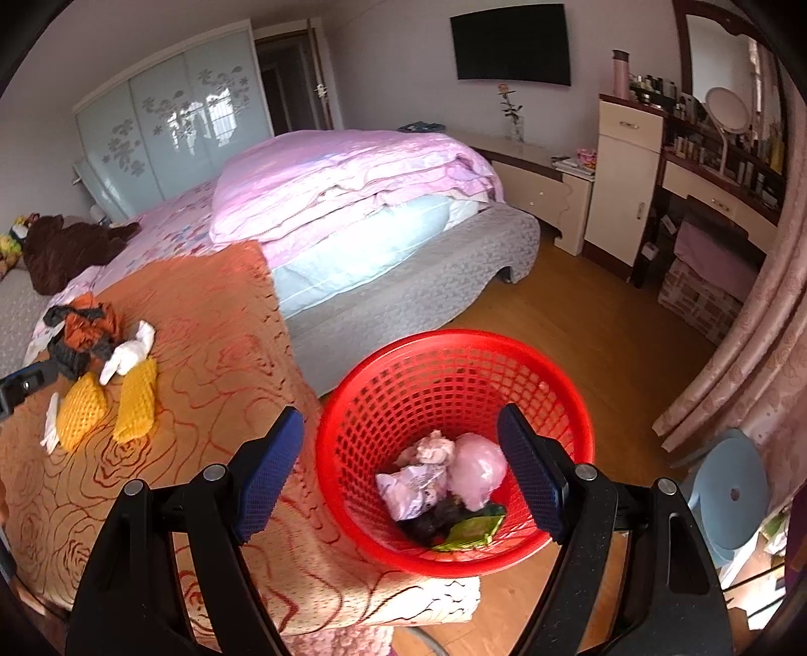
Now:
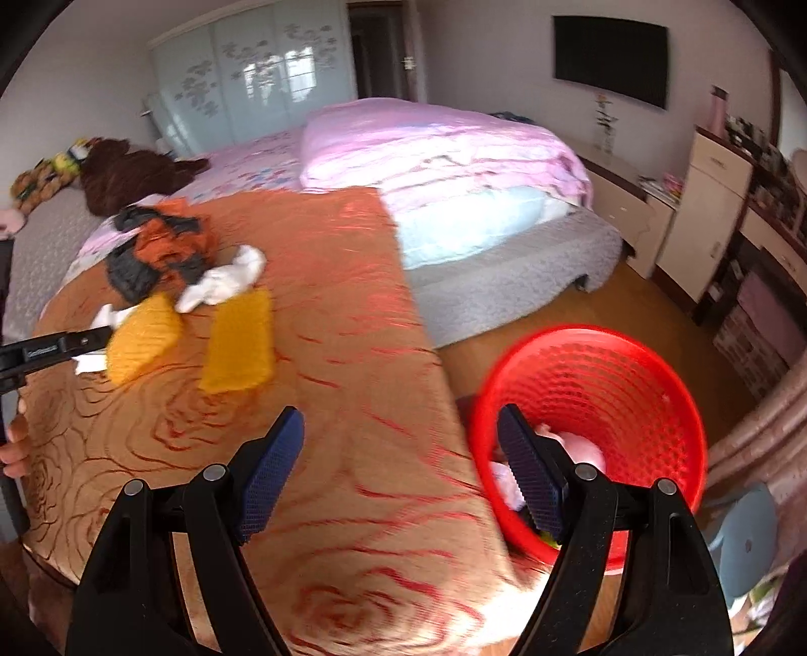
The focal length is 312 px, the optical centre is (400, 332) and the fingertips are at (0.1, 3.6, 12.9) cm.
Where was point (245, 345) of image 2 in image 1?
[138, 404]
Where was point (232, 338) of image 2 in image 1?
[131, 400]
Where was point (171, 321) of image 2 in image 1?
[97, 393]
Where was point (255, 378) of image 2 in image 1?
[145, 427]
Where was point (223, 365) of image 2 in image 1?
[125, 421]
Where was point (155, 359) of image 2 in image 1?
[91, 424]
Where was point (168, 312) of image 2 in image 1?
[95, 386]
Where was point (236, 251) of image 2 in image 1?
[138, 326]
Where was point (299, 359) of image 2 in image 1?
[175, 408]
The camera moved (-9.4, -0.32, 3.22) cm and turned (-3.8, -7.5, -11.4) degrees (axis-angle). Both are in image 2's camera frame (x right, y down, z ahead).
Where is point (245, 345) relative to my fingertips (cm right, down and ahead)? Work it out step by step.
Match in image 1: (138, 404)
Lens distortion: too large to triangulate
Depth ≈ 16.8 cm
Right of the camera ≈ -9.2 cm
Down from the camera ≈ 0.8 cm
Offset = (right, down, depth) - fingertips = (-9.2, 0.8, 16.8) - (0.1, 3.6, 12.9) = (-9.3, -2.8, 3.9) cm
If I closed now, would that point be between the fingertips? no
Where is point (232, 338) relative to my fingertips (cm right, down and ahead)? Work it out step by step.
Match in image 1: (131, 400)
Lens distortion: too large to triangulate
Depth ≈ 17.2 cm
Right of the camera ≈ -10.4 cm
Down from the camera ≈ 0.4 cm
Offset = (right, down, depth) - fingertips = (-10.4, 0.4, 17.2) - (0.1, 3.6, 12.9) = (-10.5, -3.2, 4.3) cm
If I closed now, would that point be between the fingertips? no
